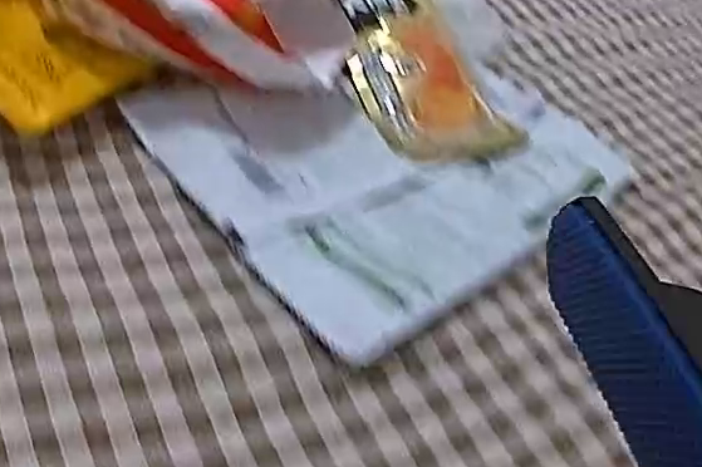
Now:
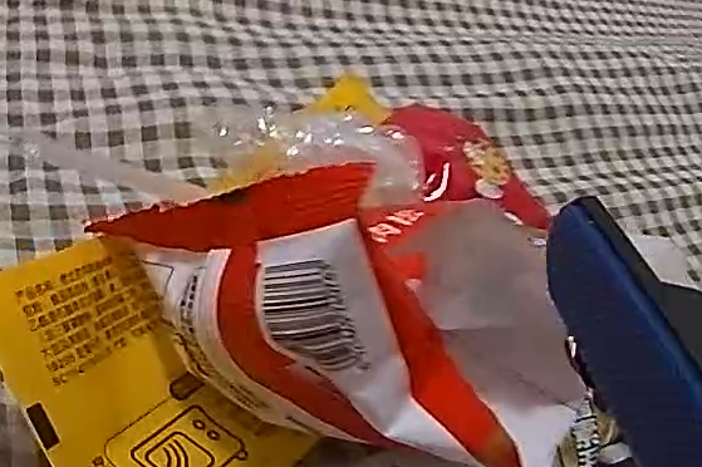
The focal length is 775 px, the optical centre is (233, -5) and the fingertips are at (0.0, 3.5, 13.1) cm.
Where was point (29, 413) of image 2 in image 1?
out of view
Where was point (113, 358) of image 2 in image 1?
[2, 10]
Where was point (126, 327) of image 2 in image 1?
out of view
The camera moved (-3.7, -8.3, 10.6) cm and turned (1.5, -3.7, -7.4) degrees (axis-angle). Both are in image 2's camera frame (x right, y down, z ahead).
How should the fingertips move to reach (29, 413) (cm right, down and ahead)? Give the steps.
Same point in image 1: out of view, so can't triangulate
Estimated depth ~ 13.8 cm
Right of the camera ~ -4.2 cm
Down from the camera ~ 8.6 cm
From the fingertips = (right, down, depth) - fingertips = (-4.2, 8.6, 13.8) - (0.0, 3.5, 13.1) = (-4.2, 5.1, 0.7) cm
Is that point where the fingertips would close? no
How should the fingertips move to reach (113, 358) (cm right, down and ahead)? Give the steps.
Same point in image 1: (2, 10)
Lens distortion: too large to triangulate
Estimated depth ~ 16.1 cm
Right of the camera ~ -2.7 cm
Down from the camera ~ 8.3 cm
From the fingertips = (right, down, depth) - fingertips = (-2.7, 8.3, 16.1) - (0.0, 3.5, 13.1) = (-2.7, 4.8, 3.0) cm
Is that point where the fingertips would close? no
